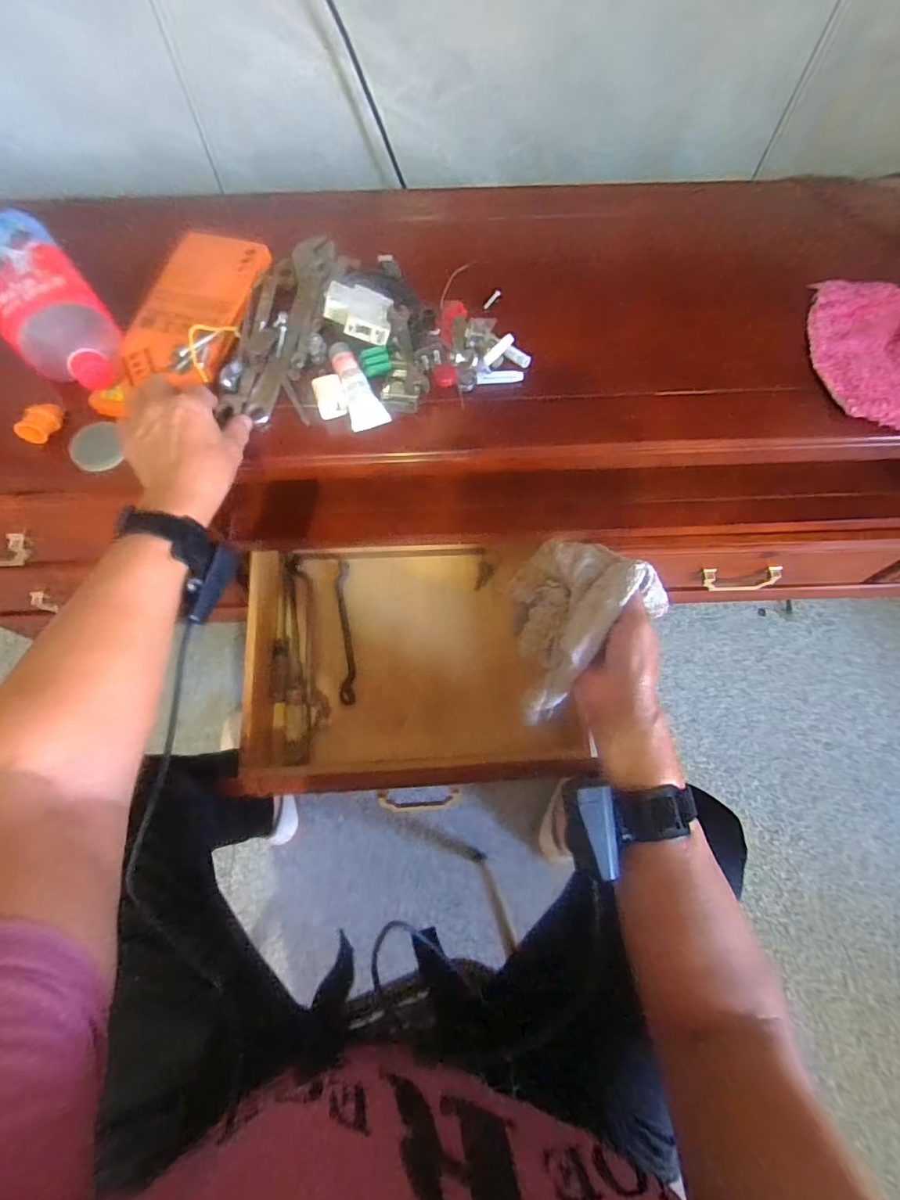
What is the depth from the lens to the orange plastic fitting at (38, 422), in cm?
48.3
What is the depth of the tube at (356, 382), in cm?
50.4
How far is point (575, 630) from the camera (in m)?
0.42
